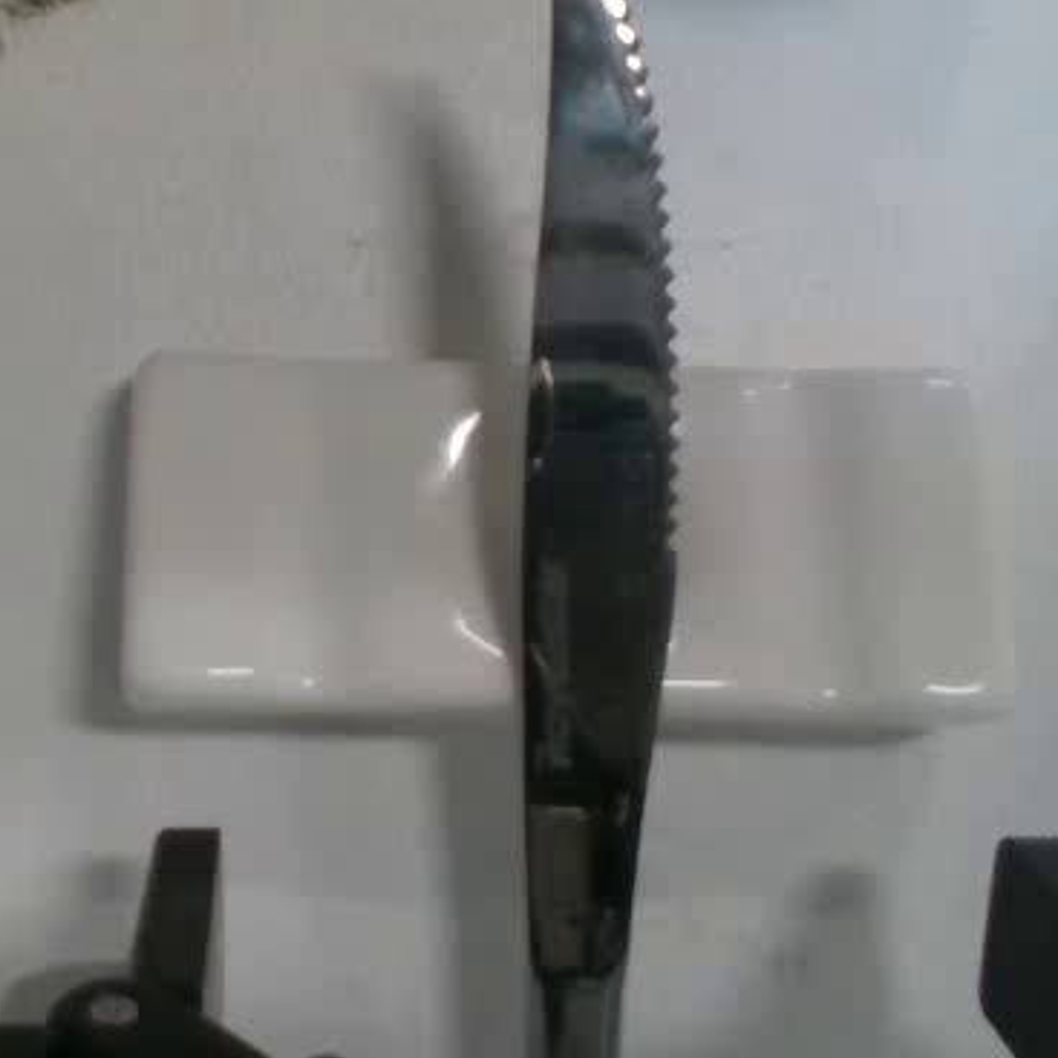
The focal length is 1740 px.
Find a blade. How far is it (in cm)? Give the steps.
Position in the image: (601, 410)
Endpoints: (526, 529), (670, 529)
Size in the image = 670 - 526 = 144 px
Real size ≈ 1.5 cm
Distance from the camera = focal length · real size / size in the image = 1740 · 1.5 / 144 = 18.1 cm
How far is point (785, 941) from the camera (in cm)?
20.7
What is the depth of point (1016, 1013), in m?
0.166
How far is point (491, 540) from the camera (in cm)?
19.7
